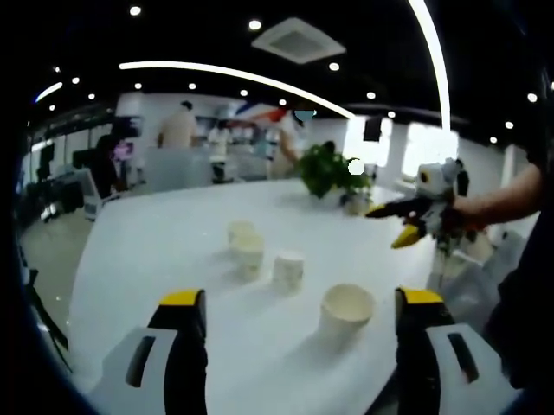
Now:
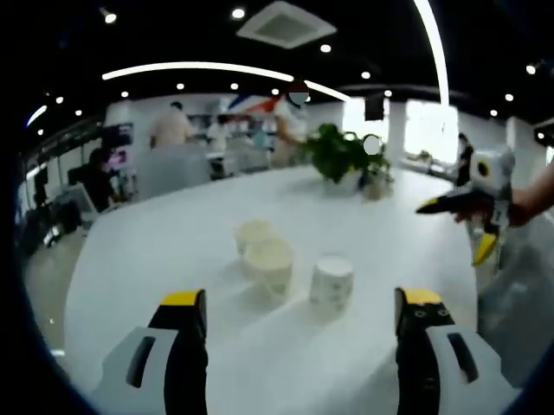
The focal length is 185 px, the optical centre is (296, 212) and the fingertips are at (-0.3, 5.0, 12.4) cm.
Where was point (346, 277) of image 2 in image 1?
[297, 262]
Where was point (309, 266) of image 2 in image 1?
[274, 256]
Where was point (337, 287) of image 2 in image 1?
[290, 269]
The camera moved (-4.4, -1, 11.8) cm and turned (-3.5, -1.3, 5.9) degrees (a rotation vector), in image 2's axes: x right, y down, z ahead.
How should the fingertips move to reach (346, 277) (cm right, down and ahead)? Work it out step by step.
Match in image 1: (297, 262)
Lens distortion: too large to triangulate
Estimated depth ≈ 21.5 cm
Right of the camera ≈ 6.3 cm
Down from the camera ≈ 8.0 cm
From the fingertips = (right, down, depth) − fingertips = (6.3, 8.0, 21.5) − (-0.3, 5.0, 12.4) = (6.6, 3.0, 9.1) cm
If I closed now, would that point be between the fingertips? no
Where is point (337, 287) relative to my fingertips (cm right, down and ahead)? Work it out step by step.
Match in image 1: (290, 269)
Lens distortion: small
Corrected for the turn = (290, 269) rotated by (3.5, 1.3, -5.9) degrees = (299, 257)
Disparity in x = 299 − 337 = -38 px
Pixels from centre = 299 − 296 = 3 px
Depth = (focal length × move right − pixels from centre × move ahead) ÷ disparity = (185 × (-4.4) − 3 × 11.8) ÷ (-38) = (-814 − 35.4) ÷ (-38) = -849.4 ÷ (-38) = 22.4 cm
Right of the camera ≈ 5.3 cm
Down from the camera ≈ 9.7 cm
From the fingertips = (right, down, depth) − fingertips = (5.3, 9.7, 22.4) − (-0.3, 5.0, 12.4) = (5.6, 4.7, 10.0) cm
If I closed now, would that point be between the fingertips? no
